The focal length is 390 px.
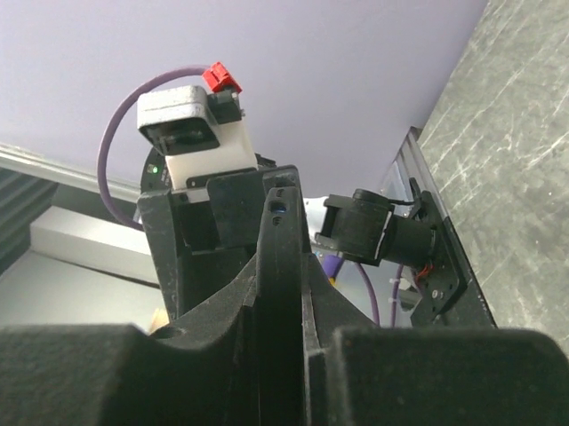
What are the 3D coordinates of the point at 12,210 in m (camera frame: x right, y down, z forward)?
(-2.141, -0.018, 3.115)

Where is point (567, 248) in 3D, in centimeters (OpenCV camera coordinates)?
(22.5, 2.9, 29.3)

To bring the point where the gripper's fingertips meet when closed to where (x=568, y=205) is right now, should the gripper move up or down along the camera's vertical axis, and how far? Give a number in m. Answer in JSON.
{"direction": "up", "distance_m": 0.024}

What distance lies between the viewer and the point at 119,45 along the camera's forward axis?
0.68 metres

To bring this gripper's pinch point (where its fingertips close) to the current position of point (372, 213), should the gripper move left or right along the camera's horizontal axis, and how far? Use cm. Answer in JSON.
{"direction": "right", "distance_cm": 10.5}

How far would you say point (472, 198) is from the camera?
451 mm

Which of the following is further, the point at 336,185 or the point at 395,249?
the point at 336,185

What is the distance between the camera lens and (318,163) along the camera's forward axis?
2.552 feet

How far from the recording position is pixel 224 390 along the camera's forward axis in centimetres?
6.4

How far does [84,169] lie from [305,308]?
873 millimetres

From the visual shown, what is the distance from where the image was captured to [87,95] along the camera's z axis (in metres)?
0.74

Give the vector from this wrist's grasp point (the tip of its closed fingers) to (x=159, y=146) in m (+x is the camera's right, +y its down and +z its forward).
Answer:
(-0.081, -0.060, 0.101)

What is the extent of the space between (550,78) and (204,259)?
1.225 feet

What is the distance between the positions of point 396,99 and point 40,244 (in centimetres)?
364.6

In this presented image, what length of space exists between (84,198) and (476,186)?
0.87 meters

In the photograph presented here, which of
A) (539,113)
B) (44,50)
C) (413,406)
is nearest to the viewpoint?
(413,406)

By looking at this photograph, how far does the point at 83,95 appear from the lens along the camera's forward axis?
74.3 centimetres

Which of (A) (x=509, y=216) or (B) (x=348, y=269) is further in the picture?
(B) (x=348, y=269)

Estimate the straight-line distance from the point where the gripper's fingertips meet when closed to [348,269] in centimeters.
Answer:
76.6

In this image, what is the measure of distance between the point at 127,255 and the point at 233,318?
143.60 inches

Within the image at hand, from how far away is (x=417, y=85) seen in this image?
2.192ft

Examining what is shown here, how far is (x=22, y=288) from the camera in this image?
3.15m

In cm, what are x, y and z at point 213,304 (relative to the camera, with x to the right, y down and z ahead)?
(-1.7, 2.2, 9.3)

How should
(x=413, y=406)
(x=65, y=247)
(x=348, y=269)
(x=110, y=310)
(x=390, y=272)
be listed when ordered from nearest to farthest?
(x=413, y=406) → (x=390, y=272) → (x=348, y=269) → (x=110, y=310) → (x=65, y=247)

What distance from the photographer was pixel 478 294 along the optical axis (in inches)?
15.30

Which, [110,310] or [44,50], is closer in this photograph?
[44,50]

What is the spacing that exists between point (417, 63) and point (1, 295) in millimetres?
3509
